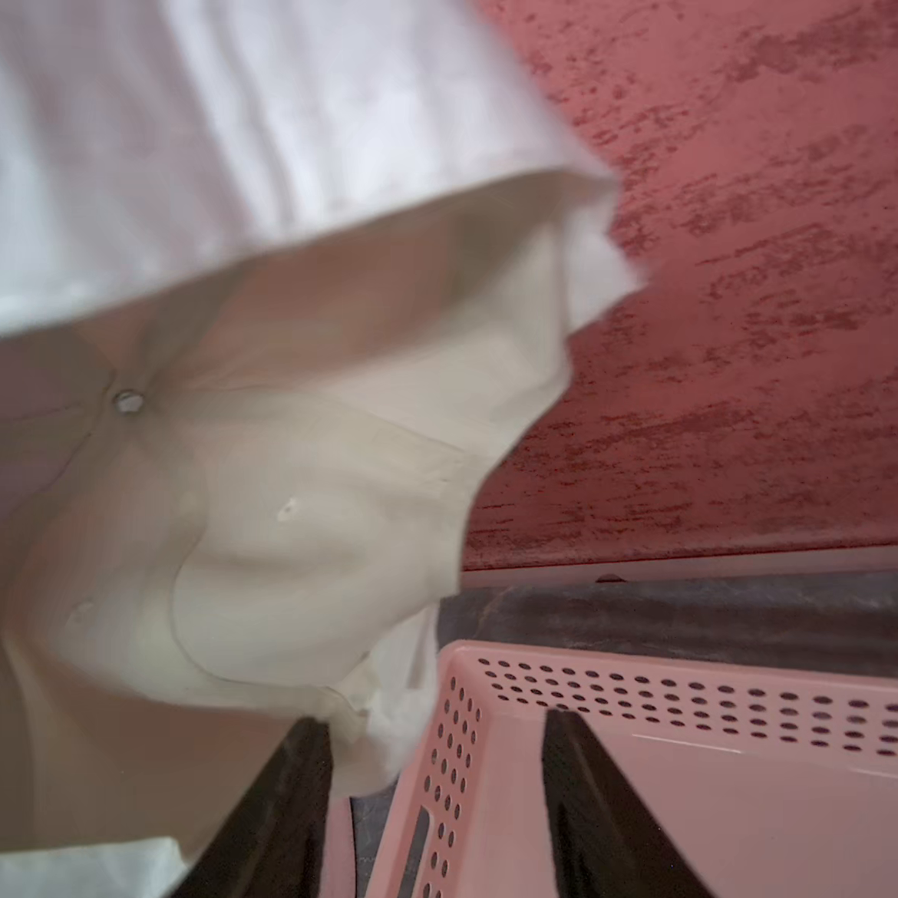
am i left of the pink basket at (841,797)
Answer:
yep
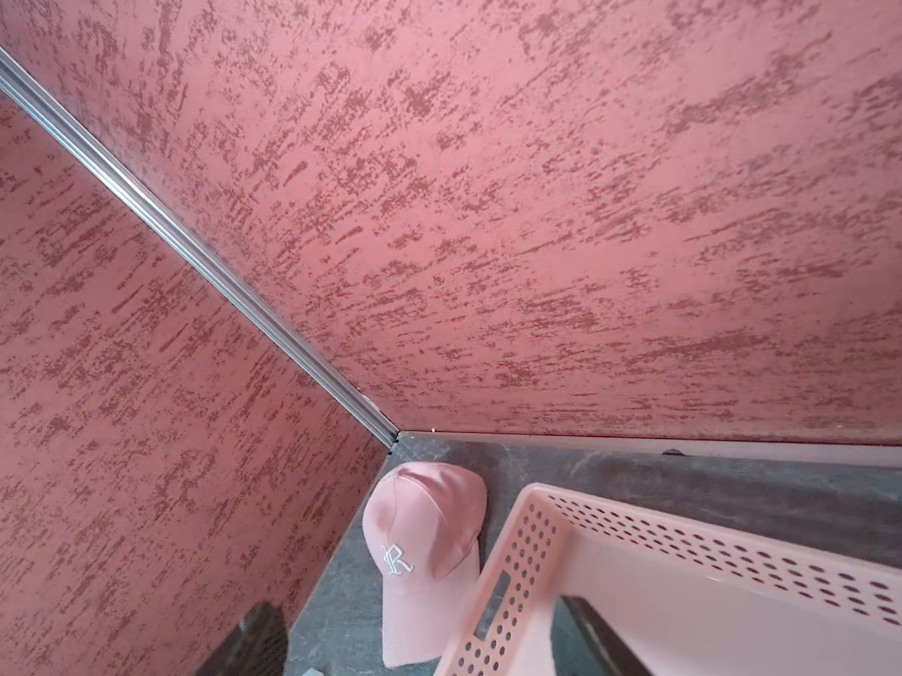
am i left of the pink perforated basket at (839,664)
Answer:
yep
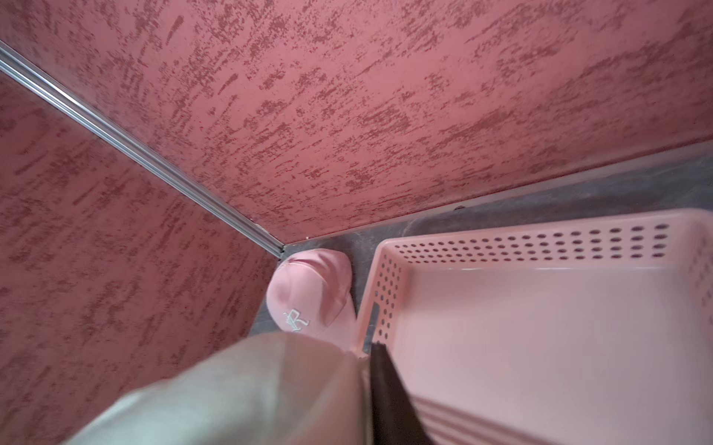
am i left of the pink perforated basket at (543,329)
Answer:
yep
